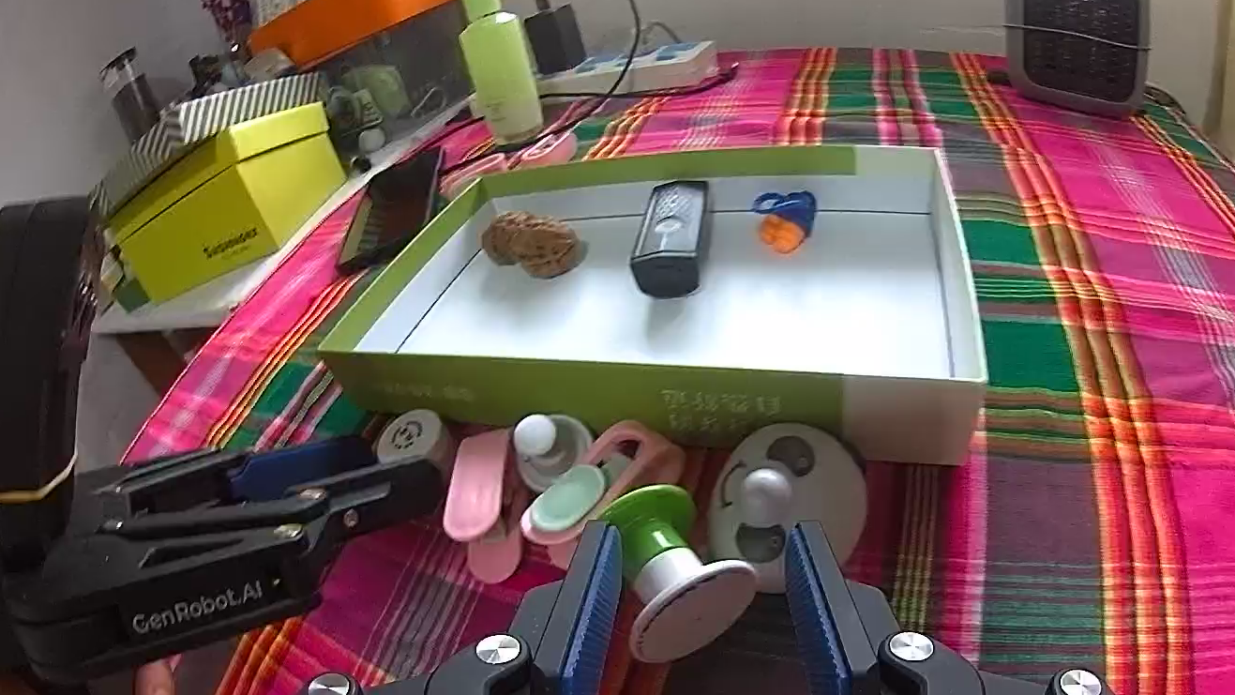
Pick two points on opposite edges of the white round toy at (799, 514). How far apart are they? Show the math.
Physical span ≈ 3.9 cm
Endpoints: (722, 474), (856, 544)
Span in pixels = √((856 − 722)² + (544 − 474)²) = 151 px
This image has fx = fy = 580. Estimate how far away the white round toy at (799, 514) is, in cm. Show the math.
Distance from the camera = focal length × physical span ÷ span in pixels = 580 × 3.9 ÷ 151 = 15.0 cm
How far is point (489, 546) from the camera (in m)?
0.157
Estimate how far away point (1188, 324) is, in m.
0.173
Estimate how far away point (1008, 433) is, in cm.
16.2
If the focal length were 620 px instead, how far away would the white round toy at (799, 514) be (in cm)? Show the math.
Distance from the camera = focal length × physical span ÷ span in pixels = 620 × 3.9 ÷ 151 = 16.0 cm
